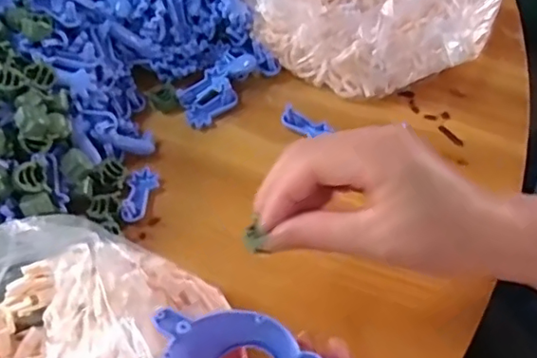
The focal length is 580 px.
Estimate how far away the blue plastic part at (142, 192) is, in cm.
37.1
